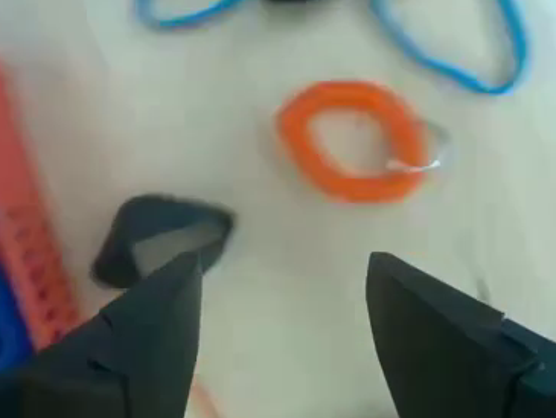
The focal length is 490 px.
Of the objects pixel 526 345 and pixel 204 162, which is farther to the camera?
pixel 204 162

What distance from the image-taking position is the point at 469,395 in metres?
0.070

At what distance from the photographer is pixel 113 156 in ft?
0.629

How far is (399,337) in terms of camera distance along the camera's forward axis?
0.300 ft

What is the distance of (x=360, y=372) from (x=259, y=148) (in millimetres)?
98

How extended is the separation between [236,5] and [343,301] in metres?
0.124

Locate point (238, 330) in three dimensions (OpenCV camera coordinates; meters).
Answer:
(-0.016, 0.048, 0.199)

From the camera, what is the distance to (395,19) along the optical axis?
0.630 ft

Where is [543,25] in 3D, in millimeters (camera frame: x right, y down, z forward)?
(101, -71, 194)

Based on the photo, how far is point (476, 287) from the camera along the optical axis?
0.201m

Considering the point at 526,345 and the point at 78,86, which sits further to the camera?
the point at 78,86

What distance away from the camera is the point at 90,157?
192mm

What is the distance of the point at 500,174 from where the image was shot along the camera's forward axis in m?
0.198

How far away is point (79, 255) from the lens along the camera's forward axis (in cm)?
19.4

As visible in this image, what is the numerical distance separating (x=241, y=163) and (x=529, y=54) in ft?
0.389

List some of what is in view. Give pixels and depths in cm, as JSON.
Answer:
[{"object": "orange coil", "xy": [357, 139], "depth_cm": 19.4}, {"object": "black clip", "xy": [157, 240], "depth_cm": 17.6}]

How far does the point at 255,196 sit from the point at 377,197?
1.84 inches
